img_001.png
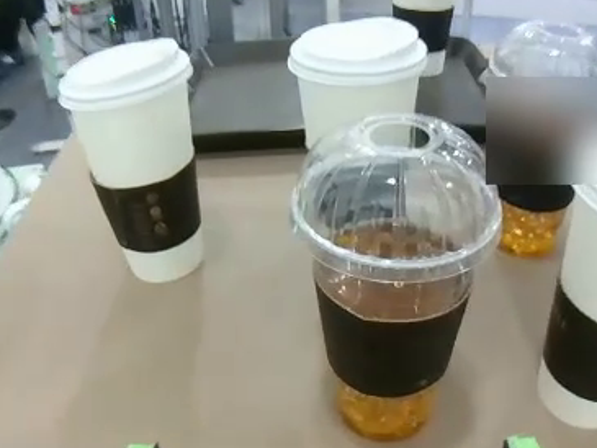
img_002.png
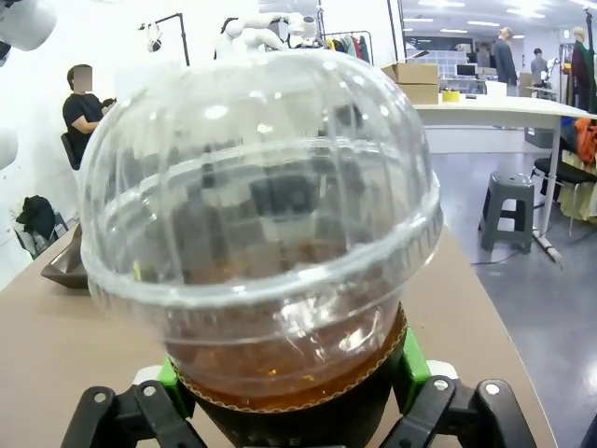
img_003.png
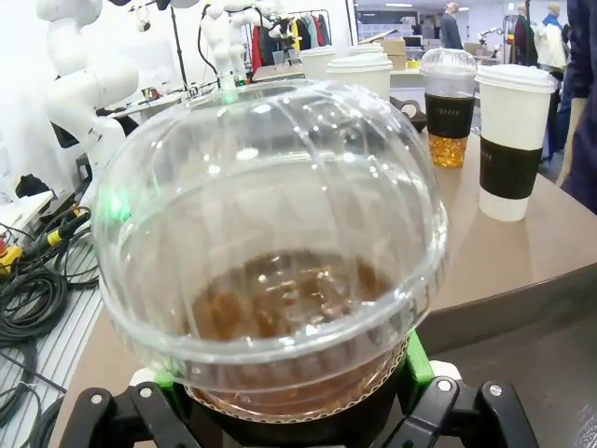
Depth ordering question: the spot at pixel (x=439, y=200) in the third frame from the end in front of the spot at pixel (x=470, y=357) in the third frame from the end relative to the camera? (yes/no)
Yes.

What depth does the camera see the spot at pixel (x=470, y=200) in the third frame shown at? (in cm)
38.4

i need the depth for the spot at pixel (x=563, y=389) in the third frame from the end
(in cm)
30.3

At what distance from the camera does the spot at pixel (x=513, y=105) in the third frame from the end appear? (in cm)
36.6

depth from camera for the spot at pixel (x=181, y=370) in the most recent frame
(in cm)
7.6

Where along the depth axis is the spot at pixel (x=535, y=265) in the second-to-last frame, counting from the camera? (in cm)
152.6

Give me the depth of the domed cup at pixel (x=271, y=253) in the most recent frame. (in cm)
8.1

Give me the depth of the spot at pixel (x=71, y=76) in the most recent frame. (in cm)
58.2

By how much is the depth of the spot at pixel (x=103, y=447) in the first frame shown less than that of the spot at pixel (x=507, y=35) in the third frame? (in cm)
337.7

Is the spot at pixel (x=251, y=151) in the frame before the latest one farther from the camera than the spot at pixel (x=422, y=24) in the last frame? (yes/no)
No.

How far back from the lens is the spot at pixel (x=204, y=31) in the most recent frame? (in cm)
210.8

